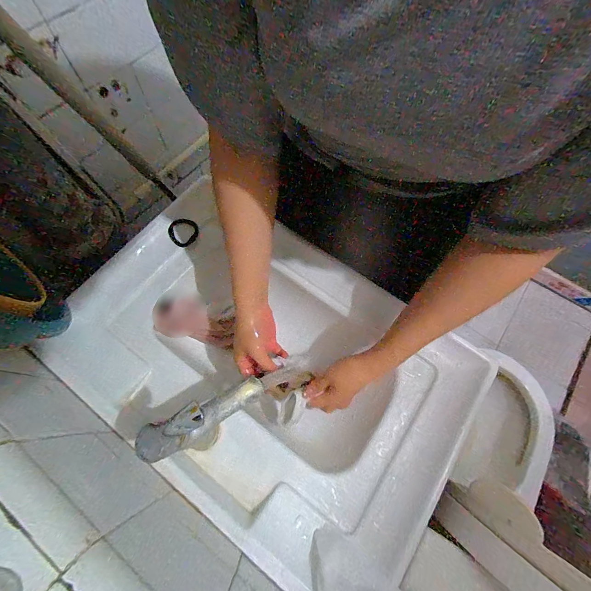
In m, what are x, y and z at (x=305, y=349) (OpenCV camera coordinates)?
(0.018, 0.098, 0.550)

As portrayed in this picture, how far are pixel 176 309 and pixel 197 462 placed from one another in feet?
0.776

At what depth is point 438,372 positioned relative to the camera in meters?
0.468

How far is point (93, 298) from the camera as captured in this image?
1.572ft

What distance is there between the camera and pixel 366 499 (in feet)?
1.324

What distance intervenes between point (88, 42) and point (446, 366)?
2.764 ft

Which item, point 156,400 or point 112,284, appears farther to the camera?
point 112,284

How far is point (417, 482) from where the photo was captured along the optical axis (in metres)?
0.403

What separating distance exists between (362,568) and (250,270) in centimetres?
38.7

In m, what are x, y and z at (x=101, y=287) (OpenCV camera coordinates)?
(-0.310, -0.013, 0.488)

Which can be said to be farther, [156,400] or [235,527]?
[156,400]

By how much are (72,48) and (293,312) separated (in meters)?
0.612

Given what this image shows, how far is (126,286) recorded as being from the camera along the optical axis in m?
0.504

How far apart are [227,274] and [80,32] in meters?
0.498

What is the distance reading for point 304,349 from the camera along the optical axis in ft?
1.805

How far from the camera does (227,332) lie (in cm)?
55.1

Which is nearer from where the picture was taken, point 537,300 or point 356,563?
point 356,563

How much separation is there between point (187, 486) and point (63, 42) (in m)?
0.739

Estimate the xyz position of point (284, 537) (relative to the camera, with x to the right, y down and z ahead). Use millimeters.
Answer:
(-13, 296, 372)

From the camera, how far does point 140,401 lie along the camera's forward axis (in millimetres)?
440

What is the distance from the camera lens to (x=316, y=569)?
35.7 cm
